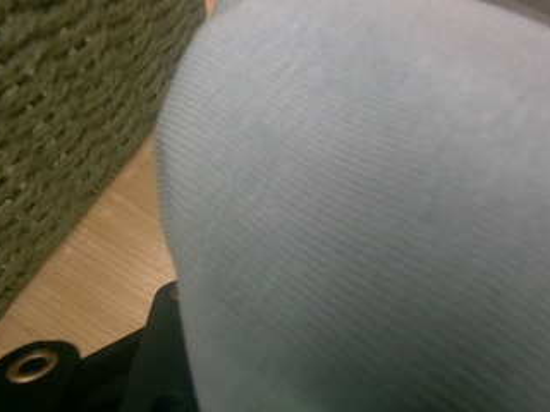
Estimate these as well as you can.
Measured from the camera, the farther of the basket wall at (18, 146) and the cloth at (403, 213) is the basket wall.
Along the camera's viewing axis, the point at (9, 229) is 15 centimetres out.
Of the point at (57, 289) and the point at (21, 105), the one in front from the camera's view is the point at (21, 105).
The actual distance between the point at (143, 287) and the basket wall at (18, 146) is close to 8 centimetres.
The z-distance from the camera to the point at (143, 287) is 18 centimetres.
Measured from the camera, the point at (119, 356) is 7 centimetres away.
